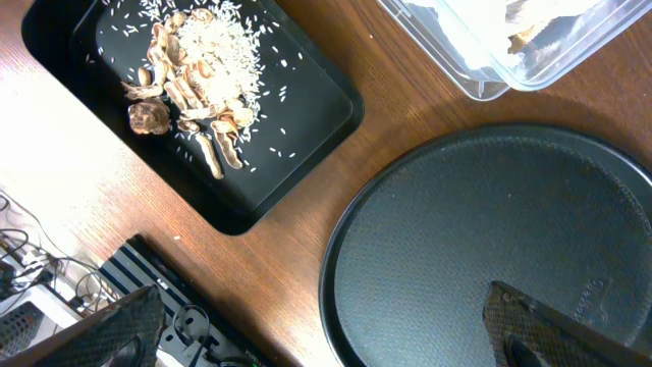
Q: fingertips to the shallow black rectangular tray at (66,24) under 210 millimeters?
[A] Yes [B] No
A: [B]
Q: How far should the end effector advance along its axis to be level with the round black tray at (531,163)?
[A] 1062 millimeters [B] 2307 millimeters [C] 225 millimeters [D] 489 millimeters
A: [C]
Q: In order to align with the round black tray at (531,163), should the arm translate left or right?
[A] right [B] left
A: [A]
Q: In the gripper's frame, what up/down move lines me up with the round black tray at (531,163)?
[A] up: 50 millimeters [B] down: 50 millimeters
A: [B]
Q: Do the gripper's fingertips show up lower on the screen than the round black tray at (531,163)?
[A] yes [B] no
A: [A]
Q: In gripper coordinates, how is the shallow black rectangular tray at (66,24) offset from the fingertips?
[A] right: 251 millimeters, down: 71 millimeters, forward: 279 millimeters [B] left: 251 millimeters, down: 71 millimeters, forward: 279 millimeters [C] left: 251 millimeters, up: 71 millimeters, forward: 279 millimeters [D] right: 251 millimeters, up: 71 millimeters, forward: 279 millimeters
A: [C]
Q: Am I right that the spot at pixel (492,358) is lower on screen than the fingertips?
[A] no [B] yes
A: [B]
